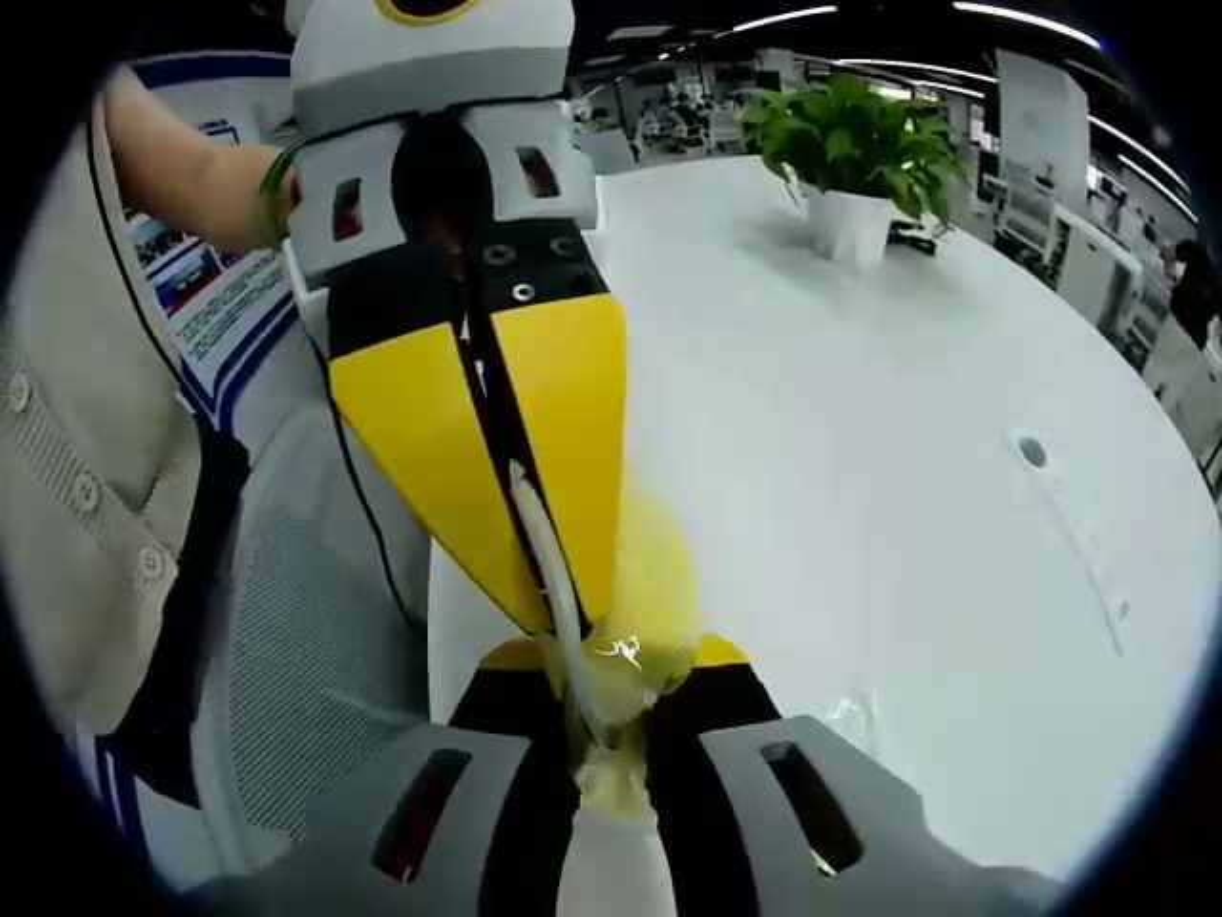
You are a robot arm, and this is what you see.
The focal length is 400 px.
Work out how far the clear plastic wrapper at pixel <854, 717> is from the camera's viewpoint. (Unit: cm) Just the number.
17.8
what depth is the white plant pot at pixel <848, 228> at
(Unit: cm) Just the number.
48.2
